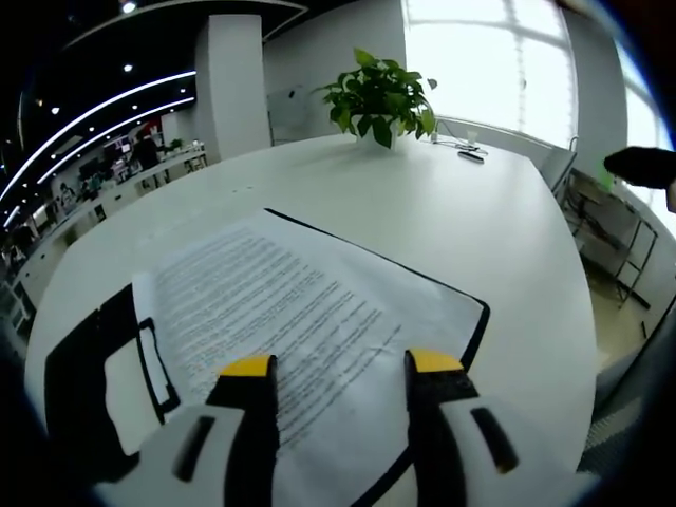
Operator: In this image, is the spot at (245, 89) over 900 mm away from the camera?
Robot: yes
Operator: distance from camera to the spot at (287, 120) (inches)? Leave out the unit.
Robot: 110.9
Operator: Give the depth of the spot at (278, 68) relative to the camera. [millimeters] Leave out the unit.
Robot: 2524
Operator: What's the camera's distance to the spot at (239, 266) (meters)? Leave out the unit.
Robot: 0.193
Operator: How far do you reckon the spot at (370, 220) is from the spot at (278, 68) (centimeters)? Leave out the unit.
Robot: 382.5
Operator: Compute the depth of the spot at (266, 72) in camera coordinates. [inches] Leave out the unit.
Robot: 105.6
